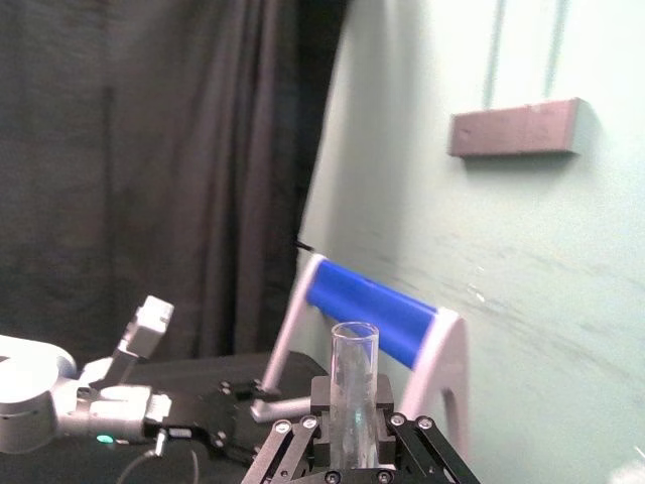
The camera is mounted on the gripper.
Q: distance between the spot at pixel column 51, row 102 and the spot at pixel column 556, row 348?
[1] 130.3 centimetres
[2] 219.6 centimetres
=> [1]
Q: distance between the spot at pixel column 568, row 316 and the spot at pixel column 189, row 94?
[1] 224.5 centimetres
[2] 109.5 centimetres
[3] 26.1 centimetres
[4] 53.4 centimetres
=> [2]
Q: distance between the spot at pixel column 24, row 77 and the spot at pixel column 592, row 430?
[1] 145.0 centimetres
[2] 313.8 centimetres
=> [1]
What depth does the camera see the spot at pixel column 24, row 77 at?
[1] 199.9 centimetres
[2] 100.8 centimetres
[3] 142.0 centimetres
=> [2]
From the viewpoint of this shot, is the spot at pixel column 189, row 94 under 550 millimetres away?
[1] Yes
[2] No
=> [2]
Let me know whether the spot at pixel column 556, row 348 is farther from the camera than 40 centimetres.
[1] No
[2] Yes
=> [2]
